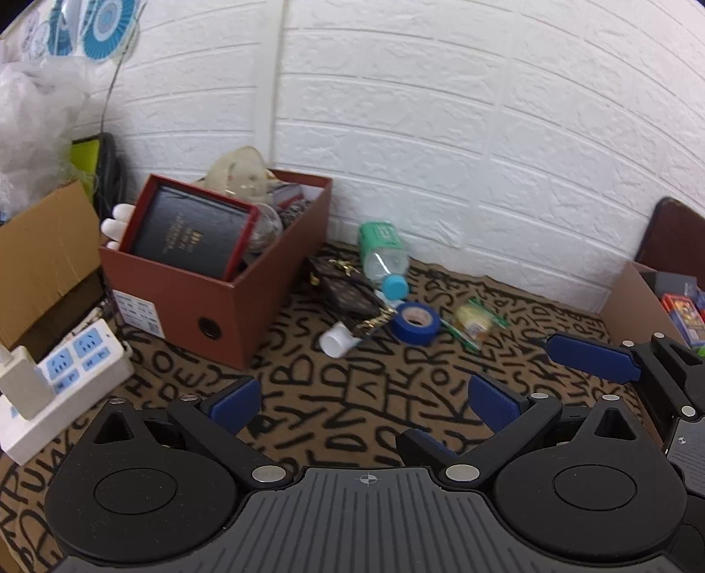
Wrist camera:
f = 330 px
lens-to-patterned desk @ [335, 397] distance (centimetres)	29.7
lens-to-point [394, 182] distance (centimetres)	47.5
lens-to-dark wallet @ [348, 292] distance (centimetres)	35.8
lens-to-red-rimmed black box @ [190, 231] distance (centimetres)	28.5
